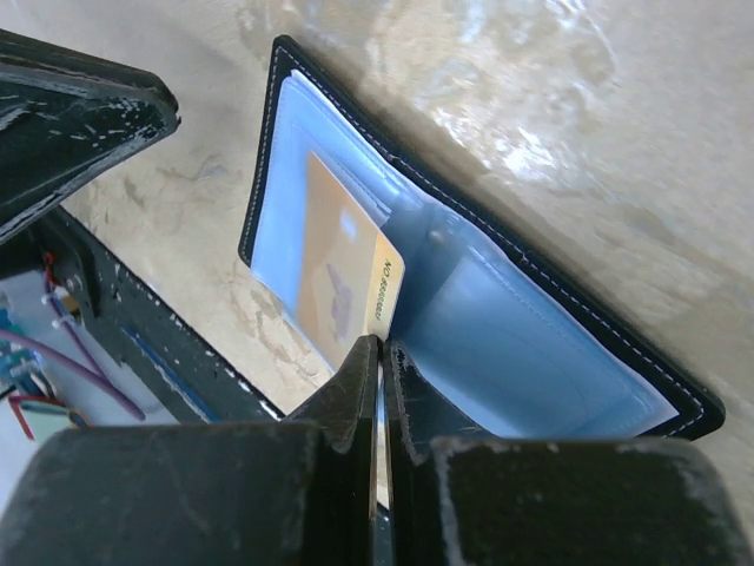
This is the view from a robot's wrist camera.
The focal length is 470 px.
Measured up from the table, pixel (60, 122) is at 6.3 centimeters.
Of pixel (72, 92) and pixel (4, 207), pixel (72, 92) is lower.
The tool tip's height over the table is 1.7 centimeters.
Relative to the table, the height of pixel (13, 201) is 7.7 centimeters.
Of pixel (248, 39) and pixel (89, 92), pixel (248, 39) is lower.
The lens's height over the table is 11.2 centimeters.
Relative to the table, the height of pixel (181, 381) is 0.0 centimeters.
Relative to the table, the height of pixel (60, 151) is 6.4 centimeters.
